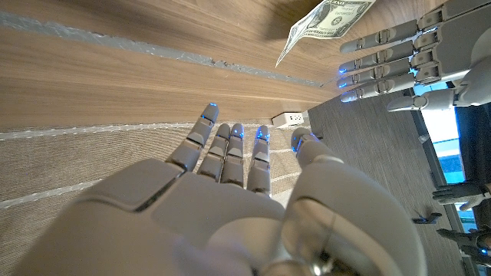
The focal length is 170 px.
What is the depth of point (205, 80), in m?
0.321
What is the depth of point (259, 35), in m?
0.245
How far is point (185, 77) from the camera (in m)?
0.294
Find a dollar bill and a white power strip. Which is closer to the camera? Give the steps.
Dollar bill: pixel (327, 22), depth ≈ 25.4 cm
White power strip: pixel (288, 119), depth ≈ 72.7 cm
Depths: 25.4 < 72.7
Answer: dollar bill
